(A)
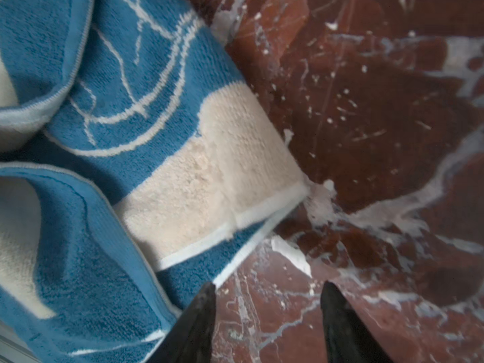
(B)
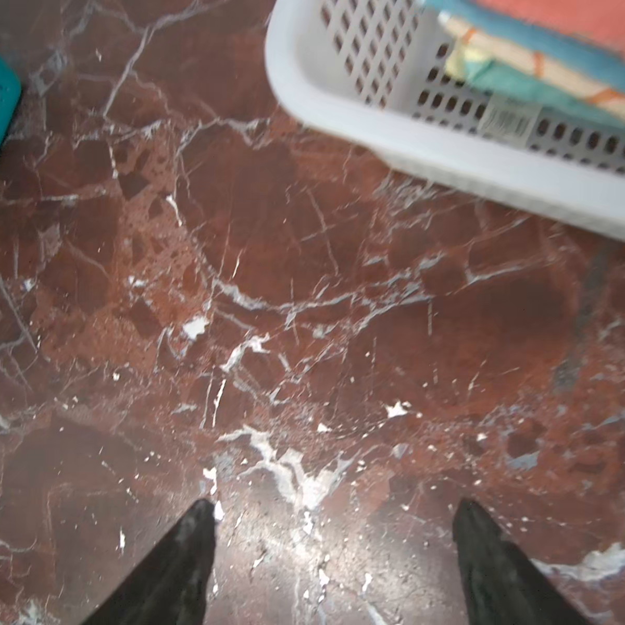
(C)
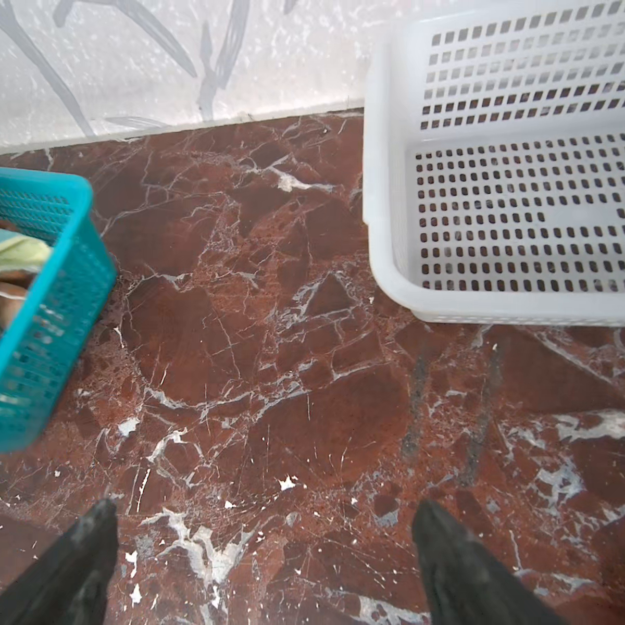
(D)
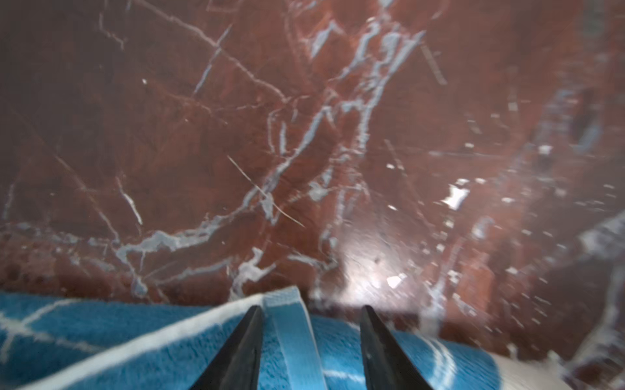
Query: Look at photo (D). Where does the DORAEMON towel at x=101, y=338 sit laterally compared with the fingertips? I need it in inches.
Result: It's 3.4 inches left.
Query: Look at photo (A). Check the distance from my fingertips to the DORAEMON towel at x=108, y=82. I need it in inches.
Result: Around 5.0 inches, I'd say.
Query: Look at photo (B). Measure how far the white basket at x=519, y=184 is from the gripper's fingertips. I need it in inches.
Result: It measures 4.6 inches.
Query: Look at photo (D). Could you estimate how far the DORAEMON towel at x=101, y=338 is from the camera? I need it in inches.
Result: The depth is 3.6 inches.
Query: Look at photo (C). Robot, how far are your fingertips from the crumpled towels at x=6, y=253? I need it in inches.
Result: I'd put it at 13.5 inches.
